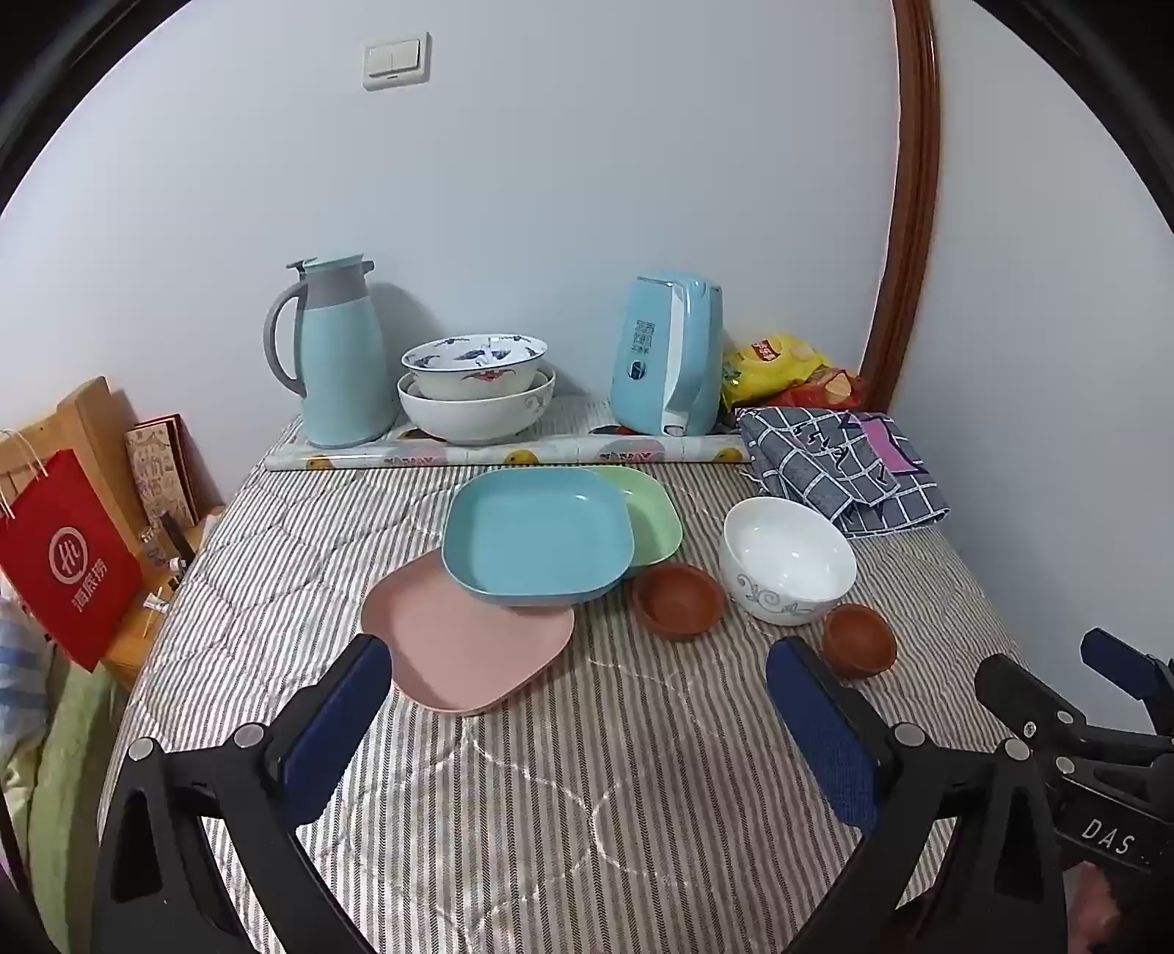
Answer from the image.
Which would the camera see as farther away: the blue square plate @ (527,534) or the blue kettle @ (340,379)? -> The blue kettle
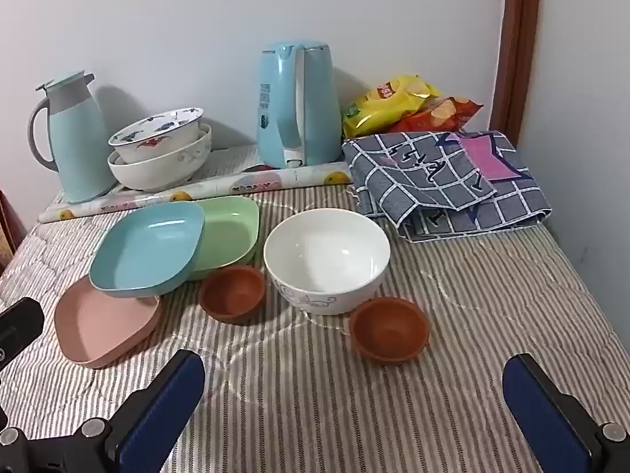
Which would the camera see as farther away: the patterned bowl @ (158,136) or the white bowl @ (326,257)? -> The patterned bowl
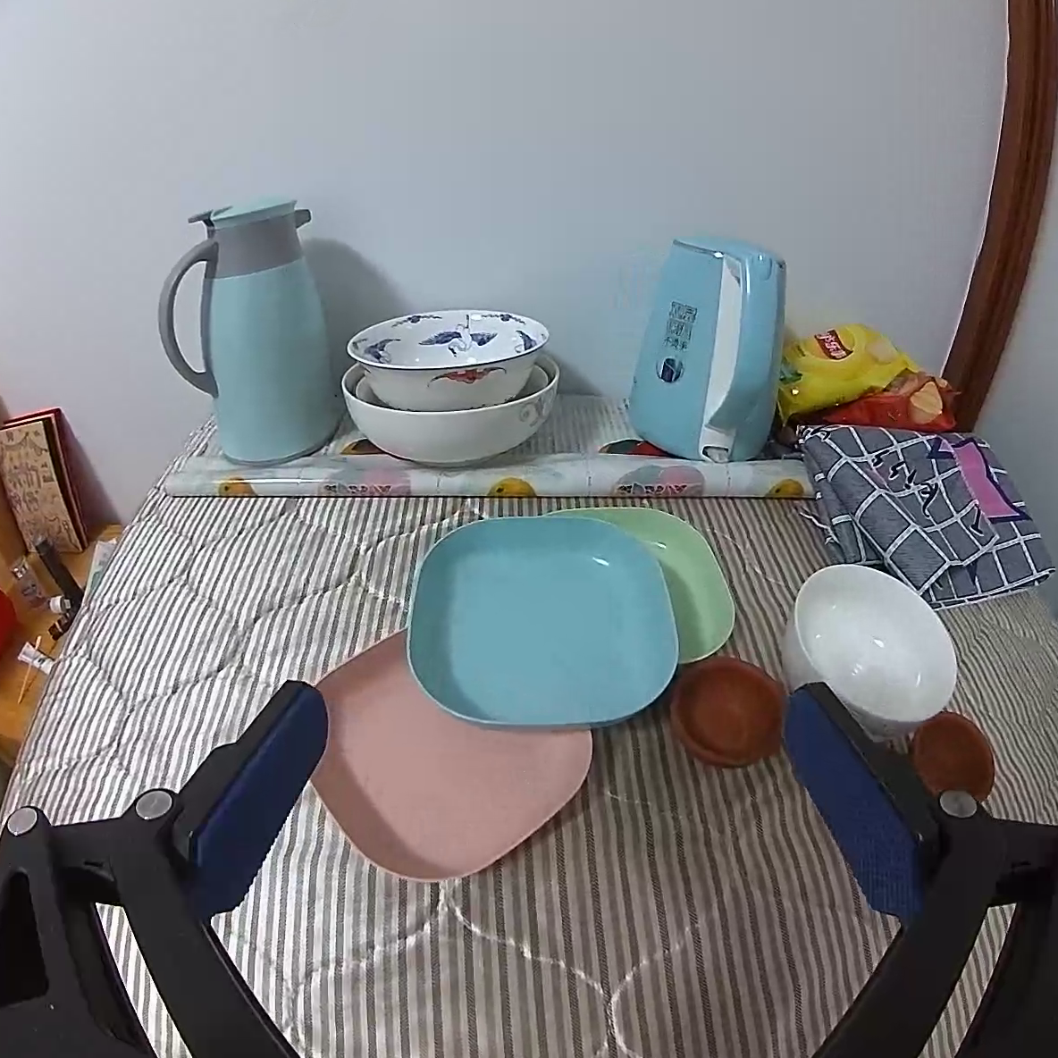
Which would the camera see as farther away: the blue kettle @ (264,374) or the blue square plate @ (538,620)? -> The blue kettle
